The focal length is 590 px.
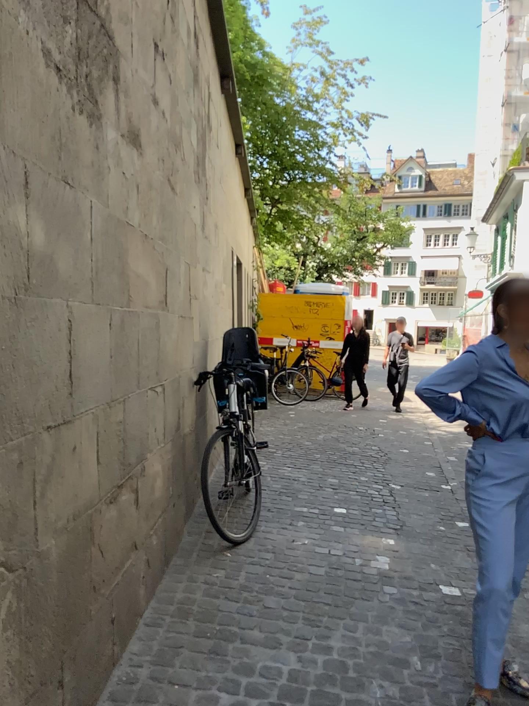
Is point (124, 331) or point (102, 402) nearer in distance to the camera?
point (102, 402)

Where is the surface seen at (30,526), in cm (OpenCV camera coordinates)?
(-61, 46, 152)

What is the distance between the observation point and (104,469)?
6.88 ft

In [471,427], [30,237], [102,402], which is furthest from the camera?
[471,427]

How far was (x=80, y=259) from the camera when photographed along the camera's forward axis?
1852 millimetres

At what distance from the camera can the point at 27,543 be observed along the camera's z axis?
1.50 metres

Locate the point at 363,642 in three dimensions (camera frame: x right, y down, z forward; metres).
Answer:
(0.42, 1.24, 2.50)

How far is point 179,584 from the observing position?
113 inches

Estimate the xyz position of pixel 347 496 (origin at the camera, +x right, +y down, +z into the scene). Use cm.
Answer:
(66, 117, 473)

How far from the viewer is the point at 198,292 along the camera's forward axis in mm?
4445

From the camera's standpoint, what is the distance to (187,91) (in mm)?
3908

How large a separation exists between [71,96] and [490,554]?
2.07 meters

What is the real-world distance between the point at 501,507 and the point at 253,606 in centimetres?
127

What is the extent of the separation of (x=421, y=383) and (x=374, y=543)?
75.7 inches

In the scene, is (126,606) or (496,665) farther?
(126,606)

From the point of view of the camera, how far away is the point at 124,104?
237 cm

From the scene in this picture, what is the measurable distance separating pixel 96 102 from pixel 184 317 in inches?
72.8

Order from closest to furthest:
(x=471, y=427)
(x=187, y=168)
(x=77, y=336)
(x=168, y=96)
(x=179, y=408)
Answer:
(x=77, y=336) < (x=471, y=427) < (x=168, y=96) < (x=179, y=408) < (x=187, y=168)

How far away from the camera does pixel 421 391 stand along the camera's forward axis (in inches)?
82.5

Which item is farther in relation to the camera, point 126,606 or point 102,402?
point 126,606

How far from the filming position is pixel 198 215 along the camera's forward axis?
4.48 meters

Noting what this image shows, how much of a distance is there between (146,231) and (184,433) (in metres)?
1.67

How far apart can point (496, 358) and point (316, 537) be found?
2029 millimetres
